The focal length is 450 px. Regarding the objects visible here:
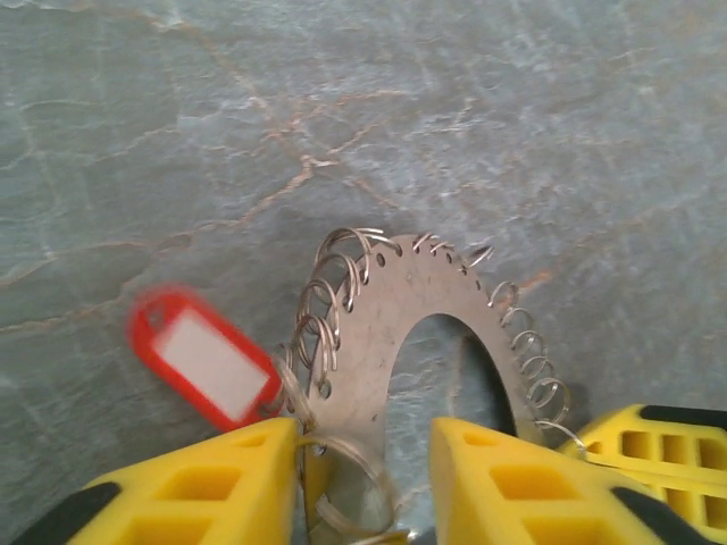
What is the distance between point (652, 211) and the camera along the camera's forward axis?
30.0cm

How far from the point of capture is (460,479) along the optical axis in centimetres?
6.9

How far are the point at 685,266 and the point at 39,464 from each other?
0.365 meters

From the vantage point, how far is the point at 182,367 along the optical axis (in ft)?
0.385

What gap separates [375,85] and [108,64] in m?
0.105

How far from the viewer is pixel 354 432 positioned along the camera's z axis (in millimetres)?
111

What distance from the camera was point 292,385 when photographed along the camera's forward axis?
10.8 cm

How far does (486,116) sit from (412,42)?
0.175 feet

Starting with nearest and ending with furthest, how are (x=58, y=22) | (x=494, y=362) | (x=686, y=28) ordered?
(x=58, y=22), (x=494, y=362), (x=686, y=28)

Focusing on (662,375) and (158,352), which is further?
(662,375)

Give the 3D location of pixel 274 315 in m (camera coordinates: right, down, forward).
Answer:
(-0.028, 0.014, 0.148)

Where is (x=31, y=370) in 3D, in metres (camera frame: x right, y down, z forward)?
(-0.083, 0.025, 0.112)

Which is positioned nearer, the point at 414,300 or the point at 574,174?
the point at 414,300

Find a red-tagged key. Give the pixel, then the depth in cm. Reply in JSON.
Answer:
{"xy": [205, 361], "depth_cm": 11.8}

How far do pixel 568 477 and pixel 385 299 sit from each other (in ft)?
0.243

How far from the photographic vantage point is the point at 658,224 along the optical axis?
0.300 meters

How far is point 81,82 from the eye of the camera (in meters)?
0.135

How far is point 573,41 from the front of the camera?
304 mm
